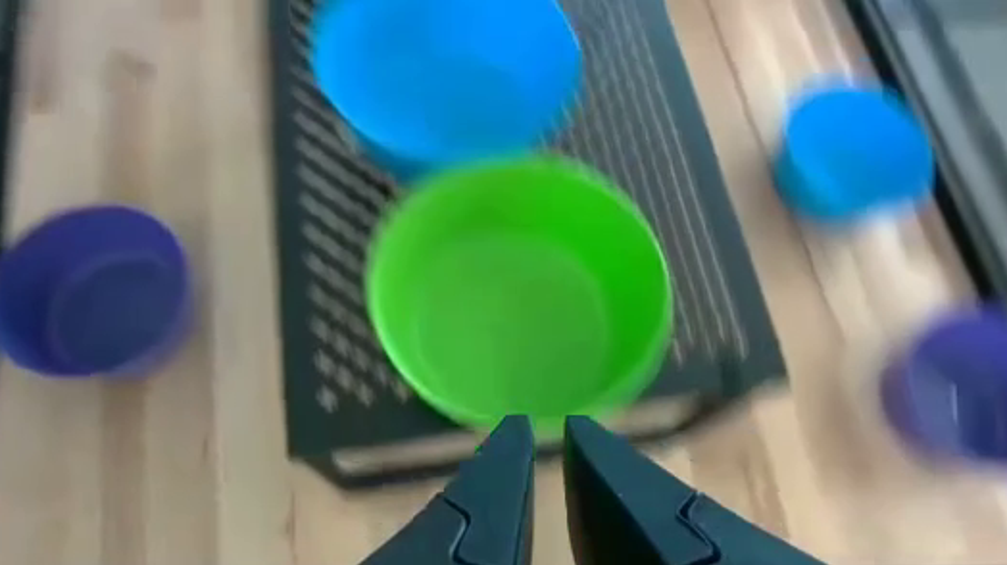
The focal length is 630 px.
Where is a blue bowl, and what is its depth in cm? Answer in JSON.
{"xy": [448, 73], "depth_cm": 31.6}
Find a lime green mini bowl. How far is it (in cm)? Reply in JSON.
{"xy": [519, 287], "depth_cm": 28.6}
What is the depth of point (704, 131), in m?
0.335
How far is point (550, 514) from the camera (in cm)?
41.0
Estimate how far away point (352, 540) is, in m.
0.391
